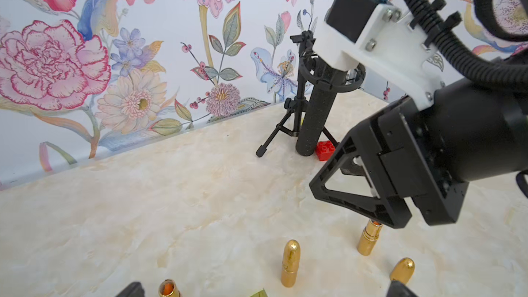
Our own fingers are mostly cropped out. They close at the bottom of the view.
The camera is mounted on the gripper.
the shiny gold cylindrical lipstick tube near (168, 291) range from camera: 24.0 centimeters
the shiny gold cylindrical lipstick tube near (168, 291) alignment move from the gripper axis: Left: 9.6 centimeters, then down: 13.0 centimeters
